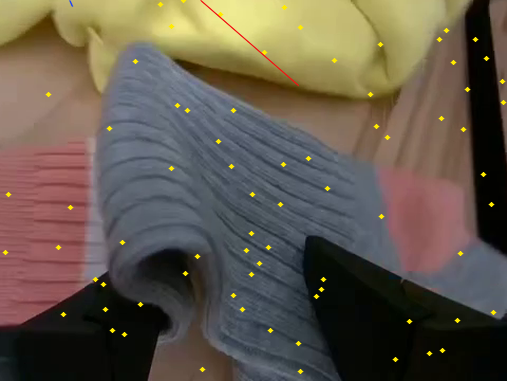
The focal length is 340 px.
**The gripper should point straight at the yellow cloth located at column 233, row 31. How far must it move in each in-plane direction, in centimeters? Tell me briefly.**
0.0 cm left and 6.8 cm up in the gripper frame.

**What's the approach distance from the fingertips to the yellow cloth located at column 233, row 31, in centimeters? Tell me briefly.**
Approx. 6.7 cm.

